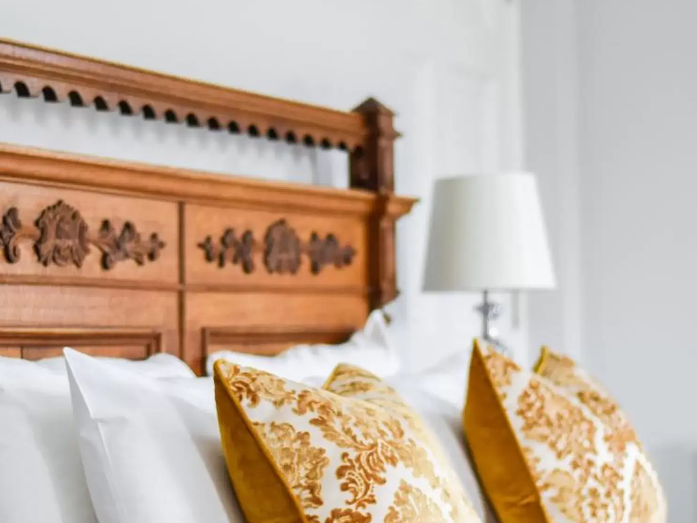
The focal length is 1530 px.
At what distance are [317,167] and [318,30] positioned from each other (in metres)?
0.33

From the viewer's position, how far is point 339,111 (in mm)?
3420

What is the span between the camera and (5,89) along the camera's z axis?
2485mm

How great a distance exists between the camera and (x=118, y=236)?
273 centimetres

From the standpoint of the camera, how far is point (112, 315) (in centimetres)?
271

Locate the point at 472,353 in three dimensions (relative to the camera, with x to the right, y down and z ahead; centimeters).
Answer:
(22, 17, 278)

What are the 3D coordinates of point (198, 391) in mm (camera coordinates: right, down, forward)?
(-239, 207, 2441)

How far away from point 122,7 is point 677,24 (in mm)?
2312

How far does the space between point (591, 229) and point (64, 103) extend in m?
2.46

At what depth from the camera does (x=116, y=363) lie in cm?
245

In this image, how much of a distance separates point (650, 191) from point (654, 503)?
2.00 m

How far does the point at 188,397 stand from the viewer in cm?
237

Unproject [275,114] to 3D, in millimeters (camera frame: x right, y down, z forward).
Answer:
(-153, -308, 3191)

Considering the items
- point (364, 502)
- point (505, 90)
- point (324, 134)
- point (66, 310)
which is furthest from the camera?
point (505, 90)

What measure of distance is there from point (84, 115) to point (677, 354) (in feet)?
8.15

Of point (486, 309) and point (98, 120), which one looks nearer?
point (98, 120)

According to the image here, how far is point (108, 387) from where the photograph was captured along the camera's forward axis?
2220 millimetres

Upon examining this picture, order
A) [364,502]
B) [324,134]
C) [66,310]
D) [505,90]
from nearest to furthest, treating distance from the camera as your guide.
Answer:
[364,502] → [66,310] → [324,134] → [505,90]

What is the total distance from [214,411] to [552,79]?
2.65 m

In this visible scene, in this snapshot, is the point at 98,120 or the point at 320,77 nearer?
the point at 98,120

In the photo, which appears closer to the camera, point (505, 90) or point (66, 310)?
point (66, 310)

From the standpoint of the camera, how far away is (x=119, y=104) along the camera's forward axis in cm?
277

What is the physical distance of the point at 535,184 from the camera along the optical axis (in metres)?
4.01
